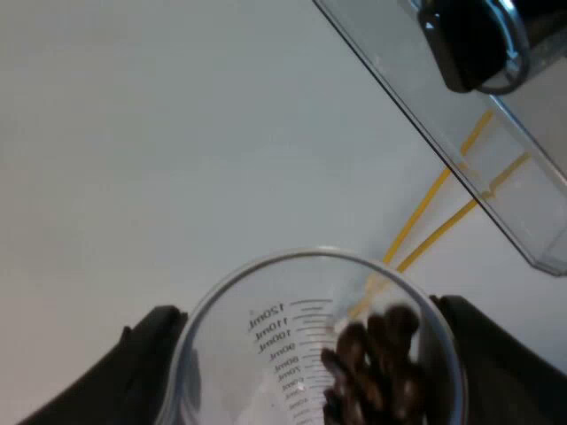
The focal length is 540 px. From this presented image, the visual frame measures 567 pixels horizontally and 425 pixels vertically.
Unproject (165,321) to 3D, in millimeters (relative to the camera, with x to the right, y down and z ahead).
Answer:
(-25, 19, 105)

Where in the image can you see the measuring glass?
[293, 354]

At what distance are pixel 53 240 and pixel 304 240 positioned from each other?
1.400 ft

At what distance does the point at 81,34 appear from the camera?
93.3 cm

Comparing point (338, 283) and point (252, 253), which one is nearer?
point (338, 283)

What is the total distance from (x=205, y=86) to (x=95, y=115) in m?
0.195

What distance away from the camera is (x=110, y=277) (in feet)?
3.028

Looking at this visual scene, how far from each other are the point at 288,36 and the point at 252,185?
0.267 metres

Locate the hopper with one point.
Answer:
(496, 167)

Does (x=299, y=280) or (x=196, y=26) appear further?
(x=196, y=26)

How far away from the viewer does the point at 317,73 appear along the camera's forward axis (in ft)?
3.093

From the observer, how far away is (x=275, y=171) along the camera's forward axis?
0.937m

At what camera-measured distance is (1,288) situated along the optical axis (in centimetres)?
91.5

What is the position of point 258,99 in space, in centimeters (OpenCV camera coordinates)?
(-5.6, -22.0, 93.6)

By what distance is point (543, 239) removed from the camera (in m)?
0.158

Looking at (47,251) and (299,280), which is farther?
(47,251)

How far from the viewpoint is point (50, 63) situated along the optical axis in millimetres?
931

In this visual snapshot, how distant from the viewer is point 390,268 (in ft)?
2.949

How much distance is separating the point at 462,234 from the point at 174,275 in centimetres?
49.8
